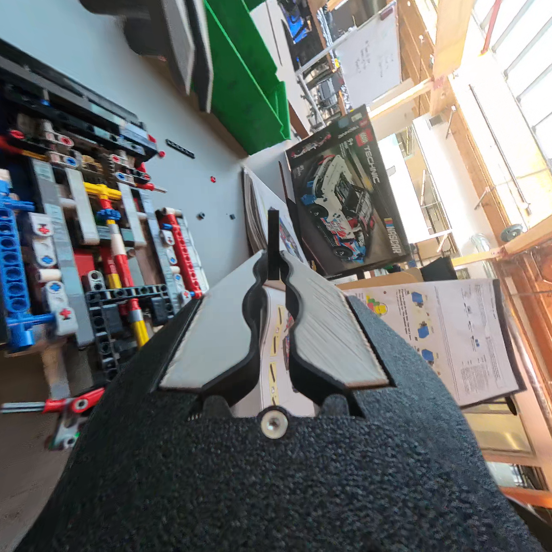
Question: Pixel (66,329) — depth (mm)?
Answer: Roughly 122 mm from the viewpoint.

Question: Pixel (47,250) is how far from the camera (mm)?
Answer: The depth is 130 mm.

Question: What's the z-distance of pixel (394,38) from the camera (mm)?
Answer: Pixel (394,38) sits about 2434 mm away.

